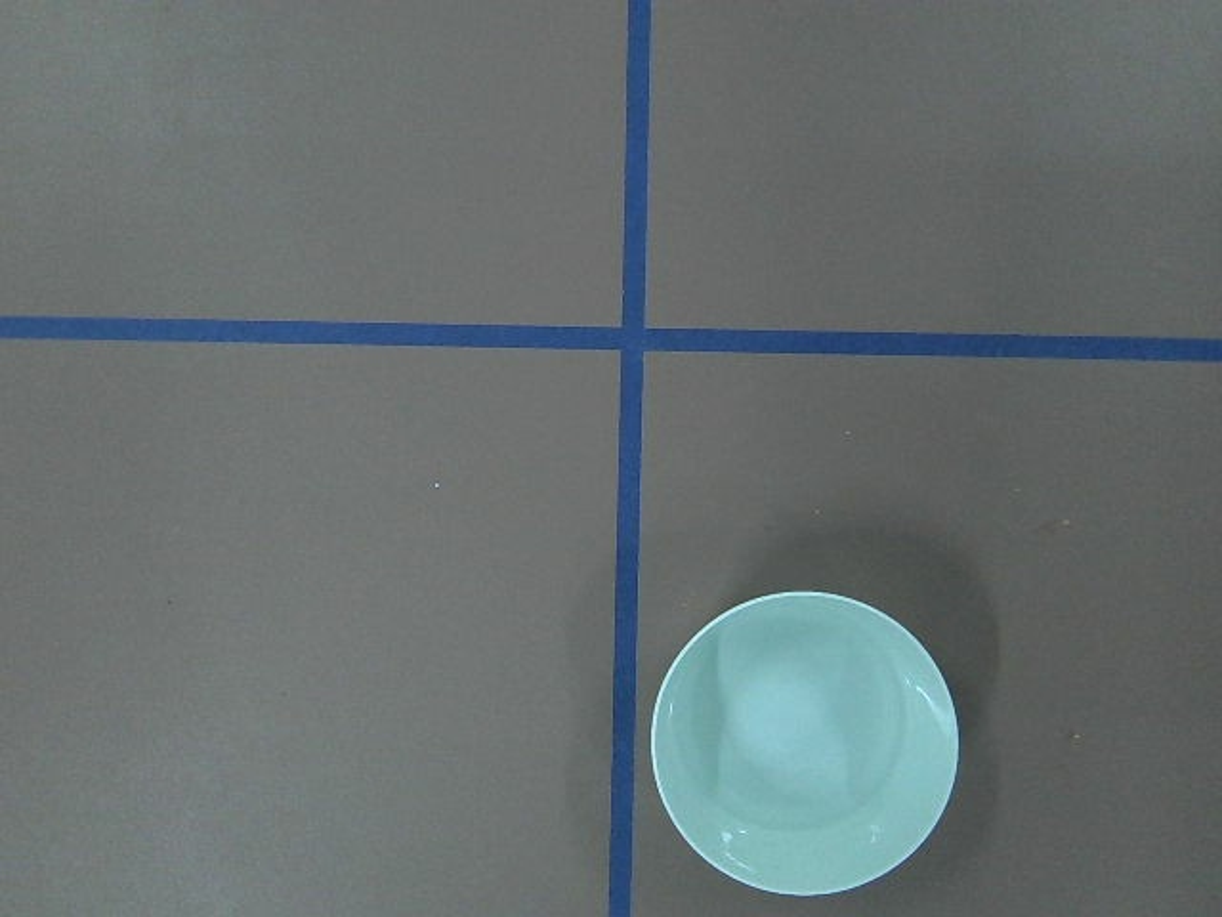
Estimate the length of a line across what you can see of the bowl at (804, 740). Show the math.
Physical span ≈ 12.4 cm
Edges: (652, 744), (957, 744)
Span in pixels = 957 - 652 = 305 px
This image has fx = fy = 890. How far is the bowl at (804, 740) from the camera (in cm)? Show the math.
Depth = focal length * physical span / span in pixels = 890 * 12.4 / 305 = 36.2 cm
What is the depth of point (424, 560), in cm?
39.3
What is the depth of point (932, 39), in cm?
38.3
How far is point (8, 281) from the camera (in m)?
0.396
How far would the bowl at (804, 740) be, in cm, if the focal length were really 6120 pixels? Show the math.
Depth = focal length * physical span / span in pixels = 6120 * 12.4 / 305 = 248.8 cm
